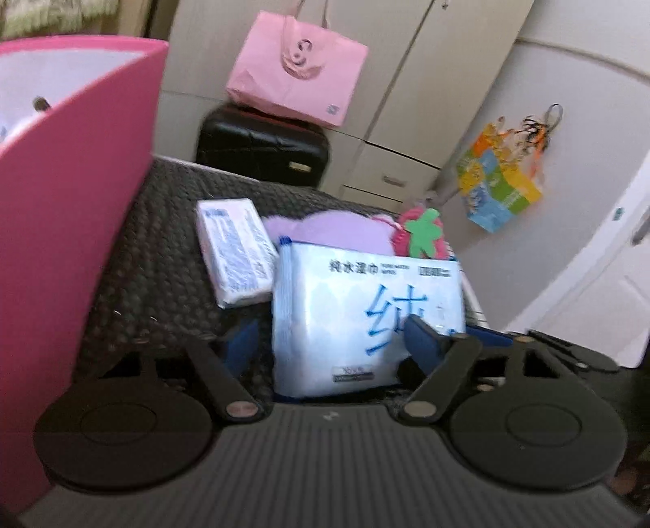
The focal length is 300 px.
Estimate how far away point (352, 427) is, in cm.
5.4
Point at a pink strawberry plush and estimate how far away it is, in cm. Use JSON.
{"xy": [422, 235], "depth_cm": 23.1}
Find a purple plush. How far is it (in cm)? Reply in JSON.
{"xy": [336, 231], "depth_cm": 20.0}
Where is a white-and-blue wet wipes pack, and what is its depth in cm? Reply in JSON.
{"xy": [358, 320], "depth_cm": 14.9}
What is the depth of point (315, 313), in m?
0.143
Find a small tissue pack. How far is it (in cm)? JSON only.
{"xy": [235, 252], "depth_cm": 17.0}
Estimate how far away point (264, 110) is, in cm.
72.6
